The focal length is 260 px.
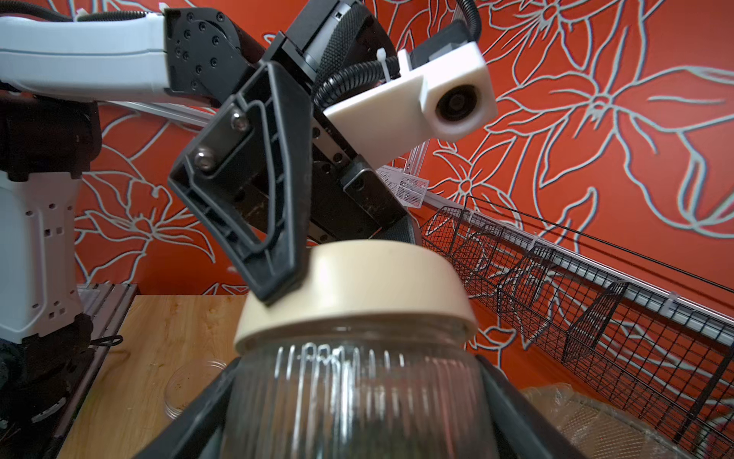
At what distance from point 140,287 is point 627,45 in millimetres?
1148

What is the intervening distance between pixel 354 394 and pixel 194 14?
27.4cm

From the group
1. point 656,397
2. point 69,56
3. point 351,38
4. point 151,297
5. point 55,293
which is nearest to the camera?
point 351,38

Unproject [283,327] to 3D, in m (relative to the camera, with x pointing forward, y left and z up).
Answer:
(0.070, 0.021, -0.026)

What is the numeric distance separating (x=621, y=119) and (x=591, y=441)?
46.8 cm

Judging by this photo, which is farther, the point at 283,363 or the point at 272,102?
the point at 272,102

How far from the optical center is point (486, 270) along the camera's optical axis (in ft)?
2.086

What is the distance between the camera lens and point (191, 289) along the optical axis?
725mm

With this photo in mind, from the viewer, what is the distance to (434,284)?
7.7 cm

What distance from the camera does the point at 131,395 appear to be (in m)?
0.424

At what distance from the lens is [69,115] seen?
0.277 meters

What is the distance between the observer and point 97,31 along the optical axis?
224 mm

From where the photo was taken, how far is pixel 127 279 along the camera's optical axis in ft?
2.127

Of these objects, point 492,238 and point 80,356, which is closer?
point 80,356

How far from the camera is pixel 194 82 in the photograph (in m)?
0.225

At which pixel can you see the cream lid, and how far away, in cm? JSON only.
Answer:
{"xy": [357, 278], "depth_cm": 7.2}

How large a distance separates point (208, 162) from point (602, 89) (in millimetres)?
658

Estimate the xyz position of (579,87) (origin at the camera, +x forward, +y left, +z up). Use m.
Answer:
(0.502, -0.432, 0.250)
